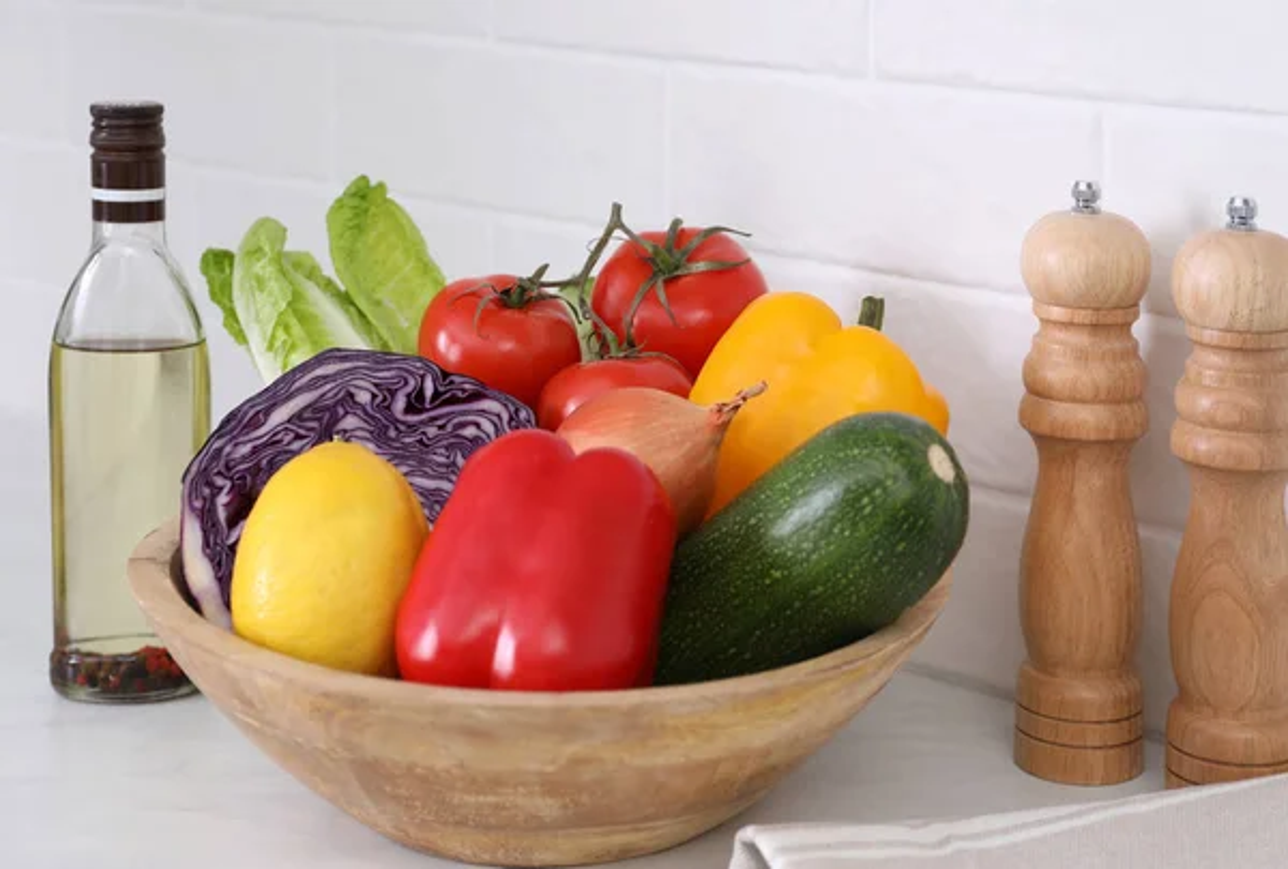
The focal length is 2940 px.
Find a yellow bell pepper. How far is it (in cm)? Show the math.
Position in the image: (803, 380)
Endpoints: (692, 400), (902, 350)
Apparent size = sqrt((902 - 692)^2 + (400 - 350)^2) = 216 px
Real size: about 7.7 cm
Distance from the camera = focal length * real size / apparent size = 2940 * 7.7 / 216 = 104.8 cm
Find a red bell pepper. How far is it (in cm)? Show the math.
Position in the image: (542, 571)
Endpoints: (404, 679), (655, 479)
Apparent size = sqrt((655 - 404)^2 + (679 - 479)^2) = 321 px
Real size: about 10.2 cm
Distance from the camera = focal length * real size / apparent size = 2940 * 10.2 / 321 = 93.4 cm
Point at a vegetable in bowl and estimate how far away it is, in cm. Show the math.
Position in the image: (327, 413)
Endpoints: (181, 516), (477, 383)
Apparent size = sqrt((477 - 181)^2 + (516 - 383)^2) = 325 px
Real size: about 11.4 cm
Distance from the camera = focal length * real size / apparent size = 2940 * 11.4 / 325 = 103.1 cm
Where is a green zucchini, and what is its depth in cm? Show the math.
Position in the image: (816, 550)
Endpoints: (655, 674), (954, 453)
Apparent size = sqrt((954 - 655)^2 + (674 - 453)^2) = 372 px
Real size: about 12.0 cm
Distance from the camera = focal length * real size / apparent size = 2940 * 12.0 / 372 = 94.8 cm
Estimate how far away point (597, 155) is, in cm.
130.9
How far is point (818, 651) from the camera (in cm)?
96.3
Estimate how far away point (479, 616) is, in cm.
93.0
